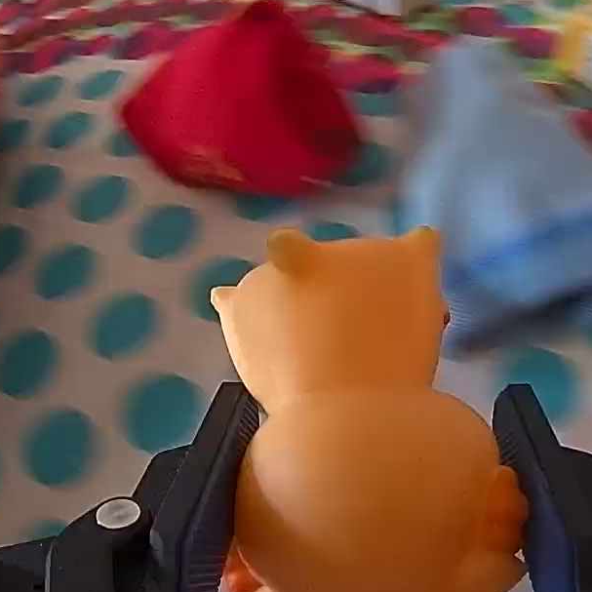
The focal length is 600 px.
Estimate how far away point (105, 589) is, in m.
0.059
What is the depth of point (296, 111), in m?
0.166
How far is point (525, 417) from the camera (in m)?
0.099
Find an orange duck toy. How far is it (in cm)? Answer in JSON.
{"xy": [369, 462], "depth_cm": 8.2}
